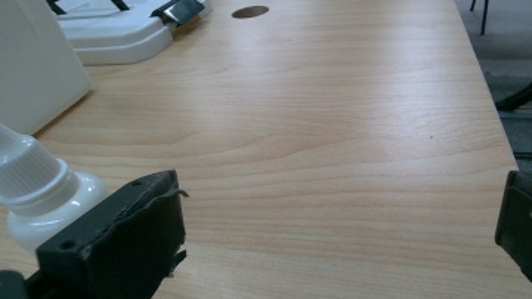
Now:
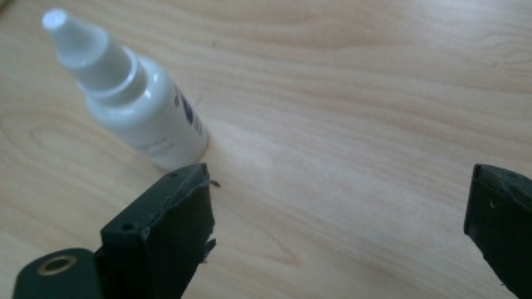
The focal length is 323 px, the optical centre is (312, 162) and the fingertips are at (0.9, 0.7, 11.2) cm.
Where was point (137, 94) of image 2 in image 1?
[62, 201]
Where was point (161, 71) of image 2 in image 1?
[98, 183]
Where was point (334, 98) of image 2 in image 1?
[289, 196]
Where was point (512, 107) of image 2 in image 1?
[461, 165]
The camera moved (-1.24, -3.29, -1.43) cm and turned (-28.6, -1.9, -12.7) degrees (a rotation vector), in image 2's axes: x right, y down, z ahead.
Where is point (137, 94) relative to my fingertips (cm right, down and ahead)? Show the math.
In image 1: (62, 201)
Lens distortion: small
Without the rotation = (62, 201) rotated by (28.6, 1.9, 12.7) degrees = (68, -27)
Parallax in y = -27 − 94 = -121 px
Pixels from centre = -27 − 162 = -189 px
Depth = (focal length × move down − pixels from centre × move ahead) / parallax = (323 × (-3.29) − (-189) × (-1.43)) / (-121) = (-1062.67 − 270.27) / (-121) = -1332.94 / (-121) = 11.0 cm
Right of the camera = (x − centre x) × depth / focal length = (137 − 312) × 11.0 / 323 = -6.0 cm
Down from the camera = (y − centre y) × depth / focal length = (94 − 162) × 11.0 / 323 = -2.3 cm
From the fingertips = (right, down, depth) − fingertips = (-6.0, -2.3, 11.0) − (0.9, 0.7, 11.2) = (-6.9, -3.0, -0.2) cm
If I closed now, would that point be between the fingertips? no
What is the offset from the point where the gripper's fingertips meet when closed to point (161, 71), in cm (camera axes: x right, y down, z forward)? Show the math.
In image 1: (98, 183)
Lens distortion: small
Without the rotation = (98, 183) rotated by (28.6, 1.9, 12.7) degrees = (105, -40)
Parallax in y = -40 − 71 = -111 px
Pixels from centre = -40 − 162 = -202 px
Depth = (focal length × move down − pixels from centre × move ahead) / parallax = (323 × (-3.29) − (-202) × (-1.43)) / (-111) = (-1062.67 − 288.86) / (-111) = -1351.53 / (-111) = 12.2 cm
Right of the camera = (x − centre x) × depth / focal length = (161 − 312) × 12.2 / 323 = -5.7 cm
Down from the camera = (y − centre y) × depth / focal length = (71 − 162) × 12.2 / 323 = -3.4 cm
From the fingertips = (right, down, depth) − fingertips = (-5.7, -3.4, 12.2) − (0.9, 0.7, 11.2) = (-6.6, -4.1, 1.0) cm
If I closed now, would that point be between the fingertips? no
